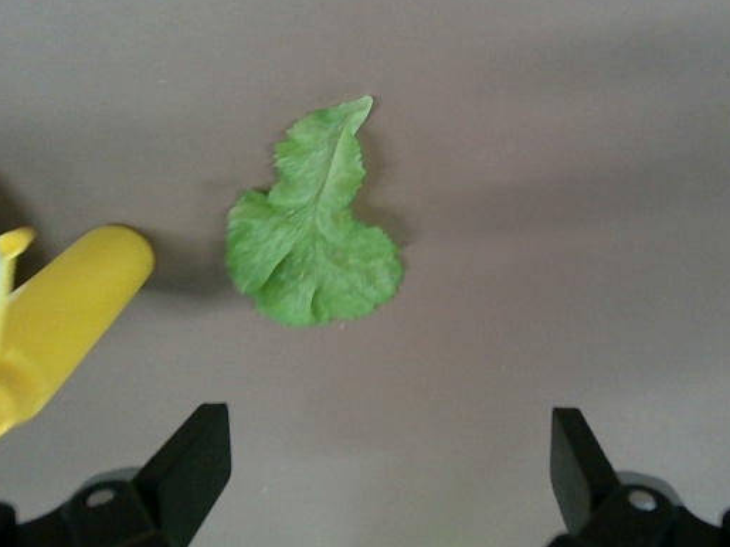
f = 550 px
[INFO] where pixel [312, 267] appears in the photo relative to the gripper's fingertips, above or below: above
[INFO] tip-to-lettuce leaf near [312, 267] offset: 0.07 meters to the left; 0.00 meters up; 0.21 meters forward
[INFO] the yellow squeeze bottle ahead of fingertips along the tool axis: 0.10 meters
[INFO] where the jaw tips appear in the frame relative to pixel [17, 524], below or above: above
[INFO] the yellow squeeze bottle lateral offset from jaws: 0.17 meters to the left
